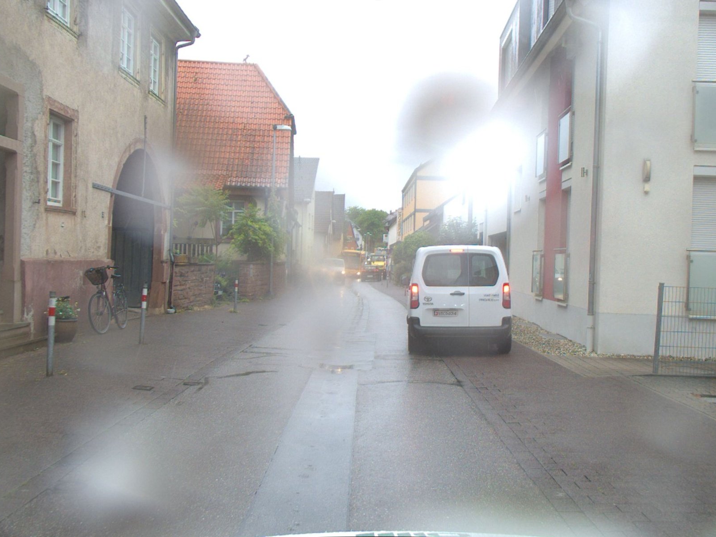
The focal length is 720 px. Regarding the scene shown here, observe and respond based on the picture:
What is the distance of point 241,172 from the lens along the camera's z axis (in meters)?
29.6

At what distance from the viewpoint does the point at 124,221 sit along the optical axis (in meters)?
18.5

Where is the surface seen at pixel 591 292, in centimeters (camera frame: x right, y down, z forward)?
(440, 43, 1350)

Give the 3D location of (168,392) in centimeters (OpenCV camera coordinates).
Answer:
(-210, 131, 805)

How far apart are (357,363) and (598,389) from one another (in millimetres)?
4055

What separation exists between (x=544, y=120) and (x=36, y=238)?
12.6m

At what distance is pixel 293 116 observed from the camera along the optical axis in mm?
31627

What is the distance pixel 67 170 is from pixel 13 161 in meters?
2.06

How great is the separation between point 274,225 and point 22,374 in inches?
765

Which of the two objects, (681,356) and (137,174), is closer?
(681,356)

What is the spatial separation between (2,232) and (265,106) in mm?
21824

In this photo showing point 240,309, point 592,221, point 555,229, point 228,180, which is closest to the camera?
point 592,221

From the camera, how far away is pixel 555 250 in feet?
55.0

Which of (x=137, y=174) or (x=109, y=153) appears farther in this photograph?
(x=137, y=174)

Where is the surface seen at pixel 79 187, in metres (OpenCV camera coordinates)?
(-4.95, -1.37, 12.97)

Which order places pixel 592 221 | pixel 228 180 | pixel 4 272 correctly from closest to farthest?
pixel 4 272 < pixel 592 221 < pixel 228 180

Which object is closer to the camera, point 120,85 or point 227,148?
point 120,85

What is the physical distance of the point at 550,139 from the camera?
1768cm

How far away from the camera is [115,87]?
1467 cm

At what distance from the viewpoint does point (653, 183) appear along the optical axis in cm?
1272

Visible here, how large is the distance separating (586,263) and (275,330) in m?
6.59

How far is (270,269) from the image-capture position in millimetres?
28122

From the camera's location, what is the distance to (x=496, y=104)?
22.4 meters
